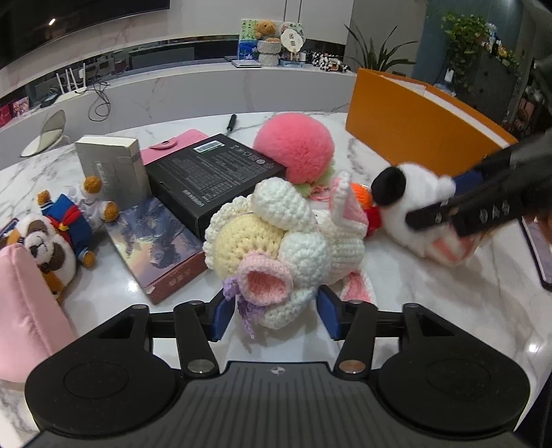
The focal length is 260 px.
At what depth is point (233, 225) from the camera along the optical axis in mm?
129

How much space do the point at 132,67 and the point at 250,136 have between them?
1.388 m

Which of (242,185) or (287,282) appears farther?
(242,185)

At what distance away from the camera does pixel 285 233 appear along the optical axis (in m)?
0.128

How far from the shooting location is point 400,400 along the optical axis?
0.147 feet

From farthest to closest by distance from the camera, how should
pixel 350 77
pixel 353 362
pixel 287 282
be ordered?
pixel 350 77 > pixel 287 282 > pixel 353 362

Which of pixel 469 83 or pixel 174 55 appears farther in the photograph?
pixel 469 83

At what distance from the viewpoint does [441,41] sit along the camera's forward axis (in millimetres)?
1507

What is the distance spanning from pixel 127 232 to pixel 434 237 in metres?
0.250

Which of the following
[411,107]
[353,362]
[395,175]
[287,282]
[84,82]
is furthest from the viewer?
[84,82]

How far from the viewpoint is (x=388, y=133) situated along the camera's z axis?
333 mm

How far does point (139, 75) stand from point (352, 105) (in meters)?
1.305

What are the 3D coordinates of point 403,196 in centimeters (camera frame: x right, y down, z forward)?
(10.4, -2.8, 19.4)

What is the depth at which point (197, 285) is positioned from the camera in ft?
0.605

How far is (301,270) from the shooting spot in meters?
0.121

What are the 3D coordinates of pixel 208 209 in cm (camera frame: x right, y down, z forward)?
(-5.0, -1.5, 18.1)

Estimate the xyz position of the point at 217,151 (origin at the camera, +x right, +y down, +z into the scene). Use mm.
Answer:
(-58, -77, 238)

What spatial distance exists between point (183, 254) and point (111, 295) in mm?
72

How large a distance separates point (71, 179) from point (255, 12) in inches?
59.14

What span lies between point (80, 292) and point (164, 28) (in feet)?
5.066

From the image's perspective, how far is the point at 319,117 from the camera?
44.4 centimetres

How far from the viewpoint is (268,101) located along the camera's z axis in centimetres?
135.9

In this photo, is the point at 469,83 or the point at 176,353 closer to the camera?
the point at 176,353
